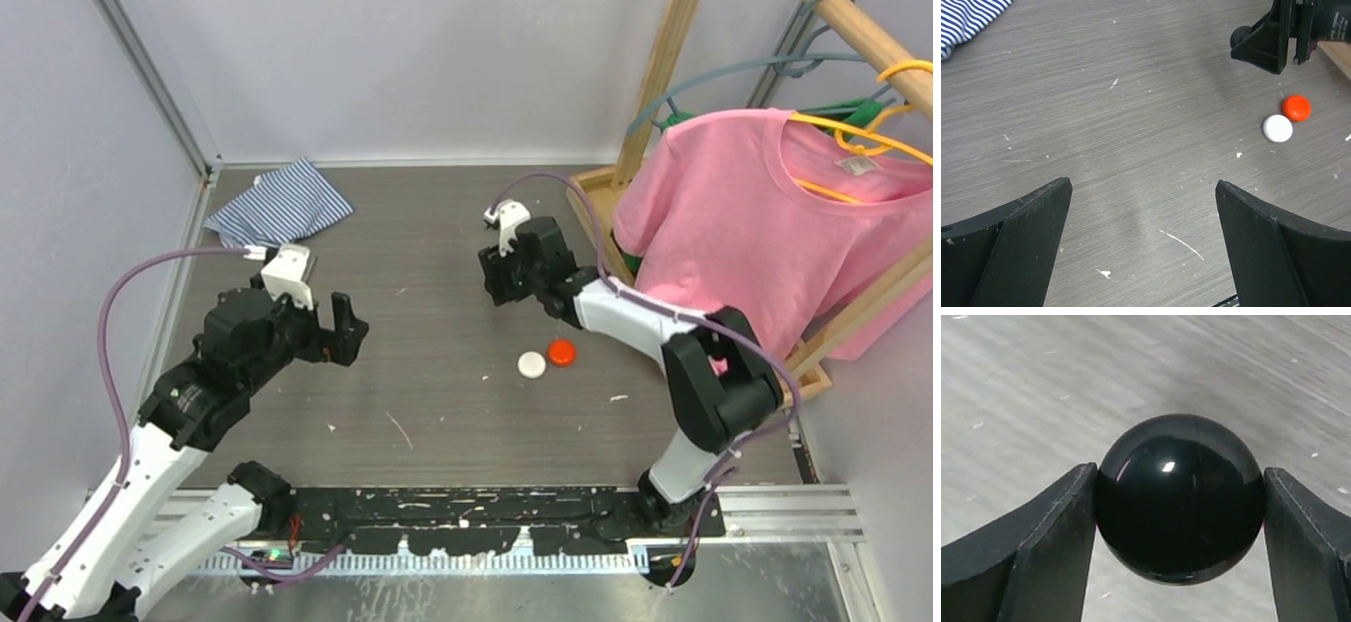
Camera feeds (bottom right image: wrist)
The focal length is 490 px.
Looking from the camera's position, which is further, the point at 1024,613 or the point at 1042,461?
the point at 1042,461

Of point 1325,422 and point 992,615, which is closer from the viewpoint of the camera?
point 992,615

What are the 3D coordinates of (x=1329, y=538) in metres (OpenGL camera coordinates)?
(0.033, -0.013, -0.088)

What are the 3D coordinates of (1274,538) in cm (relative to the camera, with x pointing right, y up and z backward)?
(3.4, -1.8, -12.8)

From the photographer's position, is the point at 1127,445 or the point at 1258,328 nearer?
the point at 1127,445

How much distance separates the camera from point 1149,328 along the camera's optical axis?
0.231 m

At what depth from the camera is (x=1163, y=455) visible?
0.429 ft

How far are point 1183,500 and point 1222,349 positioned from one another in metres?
0.121

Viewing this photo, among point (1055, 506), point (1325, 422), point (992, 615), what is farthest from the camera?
point (1325, 422)

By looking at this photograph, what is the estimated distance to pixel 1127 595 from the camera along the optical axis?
240mm

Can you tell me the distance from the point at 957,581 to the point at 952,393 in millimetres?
198

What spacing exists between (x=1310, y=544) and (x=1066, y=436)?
167 mm

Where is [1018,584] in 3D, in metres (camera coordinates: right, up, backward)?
(-0.021, -0.019, -0.085)

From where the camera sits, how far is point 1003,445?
0.795 ft

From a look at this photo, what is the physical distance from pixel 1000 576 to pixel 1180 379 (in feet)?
0.553

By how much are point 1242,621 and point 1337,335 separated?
5.67 inches

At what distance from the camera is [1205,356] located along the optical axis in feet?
0.753

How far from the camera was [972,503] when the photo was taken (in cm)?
24.6

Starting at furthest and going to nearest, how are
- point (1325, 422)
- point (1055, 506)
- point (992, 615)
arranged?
point (1325, 422) > point (1055, 506) > point (992, 615)

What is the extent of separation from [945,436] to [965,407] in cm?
1.7

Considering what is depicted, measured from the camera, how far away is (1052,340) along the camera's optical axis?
0.777 feet

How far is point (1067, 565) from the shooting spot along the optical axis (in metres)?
0.117

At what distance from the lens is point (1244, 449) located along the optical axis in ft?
0.447
